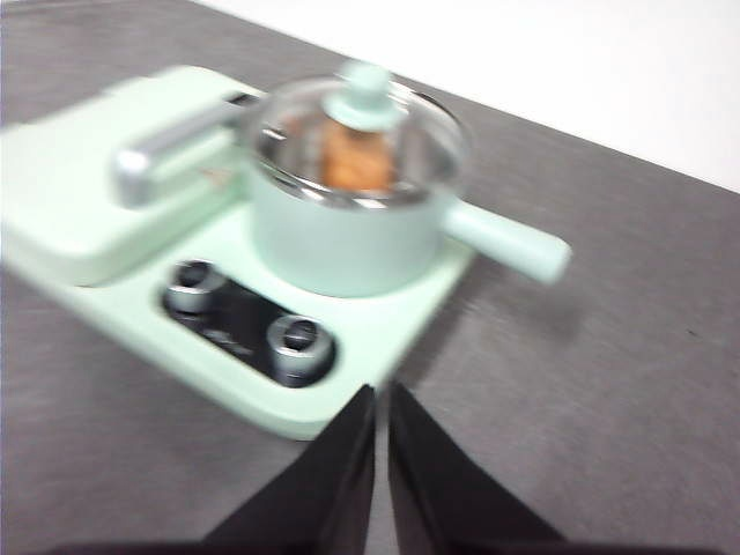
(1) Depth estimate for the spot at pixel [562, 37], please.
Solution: 64.6cm.
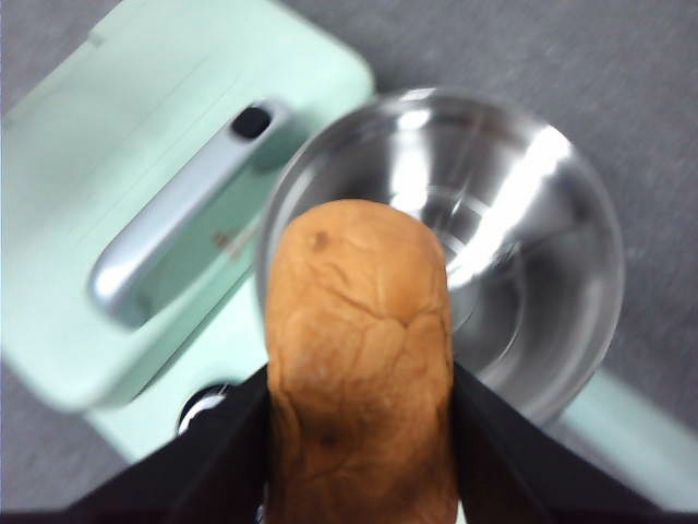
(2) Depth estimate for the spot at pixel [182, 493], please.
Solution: 7.1cm.
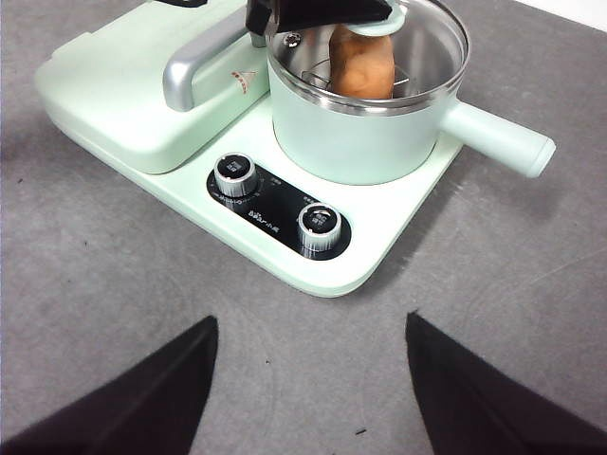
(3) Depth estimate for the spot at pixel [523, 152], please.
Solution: 31.0cm.
